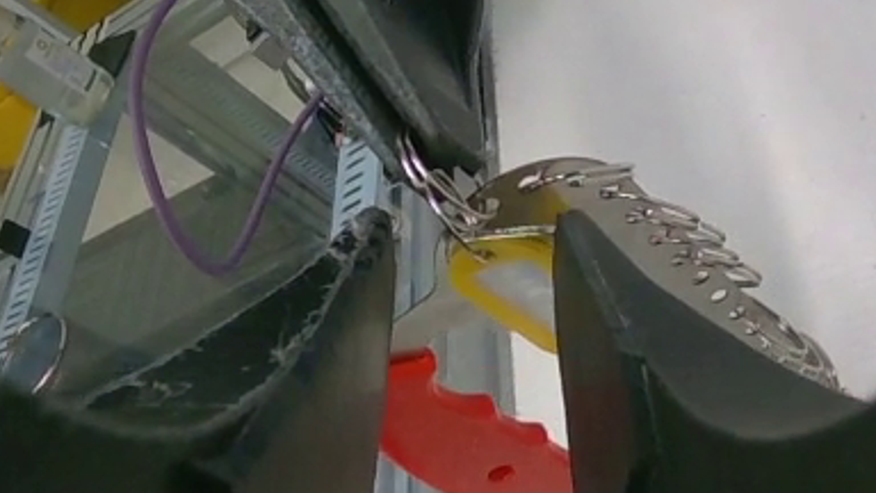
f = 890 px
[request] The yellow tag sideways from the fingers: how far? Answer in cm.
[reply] 0.6 centimetres to the right.
